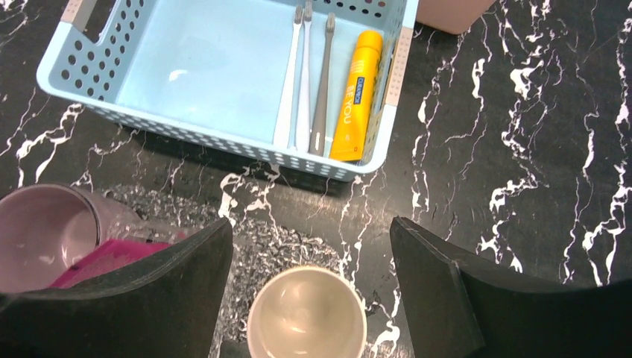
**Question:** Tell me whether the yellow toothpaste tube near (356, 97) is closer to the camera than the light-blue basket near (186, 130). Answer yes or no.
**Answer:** no

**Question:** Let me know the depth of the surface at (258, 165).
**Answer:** approx. 34.3 cm

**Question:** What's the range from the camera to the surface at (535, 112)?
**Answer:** approx. 37.3 cm

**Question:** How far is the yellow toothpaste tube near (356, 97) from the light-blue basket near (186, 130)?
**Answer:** approx. 16.7 cm

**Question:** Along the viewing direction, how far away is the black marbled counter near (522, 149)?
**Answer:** approx. 36.3 cm

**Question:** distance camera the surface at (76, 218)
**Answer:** approx. 31.2 cm

